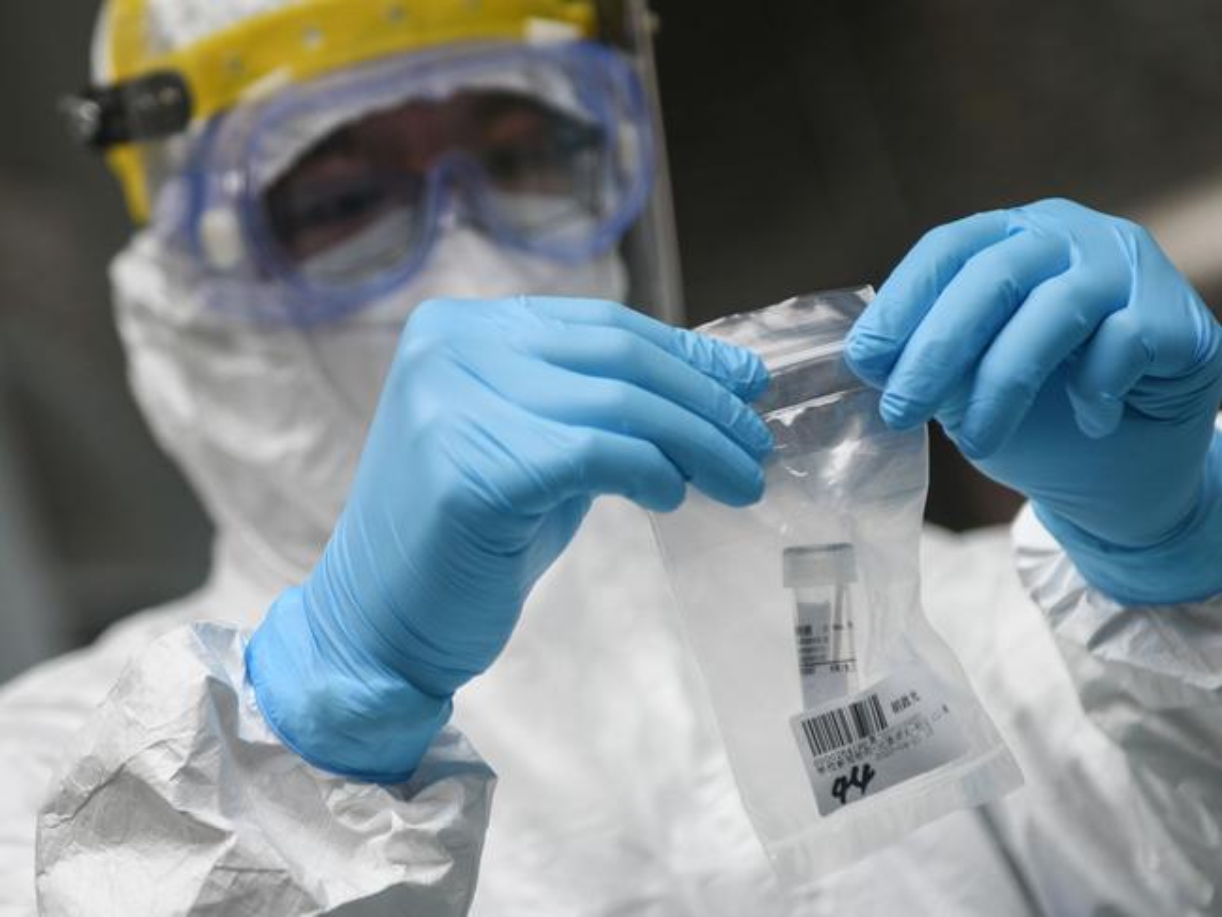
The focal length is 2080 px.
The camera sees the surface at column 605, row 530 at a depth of 0.908 meters.
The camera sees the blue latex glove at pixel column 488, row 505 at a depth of 0.596 meters.
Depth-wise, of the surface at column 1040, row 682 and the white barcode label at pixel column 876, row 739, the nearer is the white barcode label at pixel column 876, row 739.
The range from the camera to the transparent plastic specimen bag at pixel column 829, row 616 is 0.624 meters.
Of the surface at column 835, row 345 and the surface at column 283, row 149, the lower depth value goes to the surface at column 835, row 345.
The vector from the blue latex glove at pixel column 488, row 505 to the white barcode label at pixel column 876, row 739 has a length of 0.135 meters.
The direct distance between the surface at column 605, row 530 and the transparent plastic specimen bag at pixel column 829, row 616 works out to 0.292 meters.
